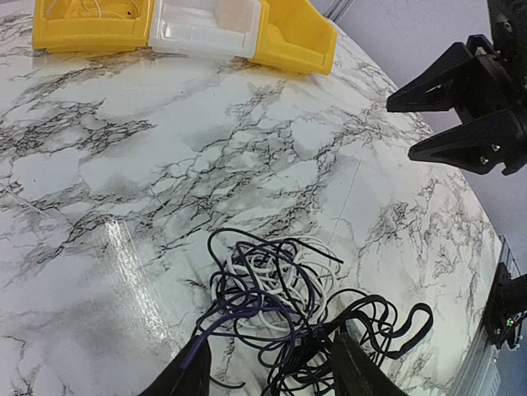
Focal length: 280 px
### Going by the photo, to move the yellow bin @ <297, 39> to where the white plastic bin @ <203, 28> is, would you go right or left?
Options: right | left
left

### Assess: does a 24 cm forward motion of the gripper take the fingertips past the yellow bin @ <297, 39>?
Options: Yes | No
No

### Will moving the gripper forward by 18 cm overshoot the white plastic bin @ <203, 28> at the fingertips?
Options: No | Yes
No

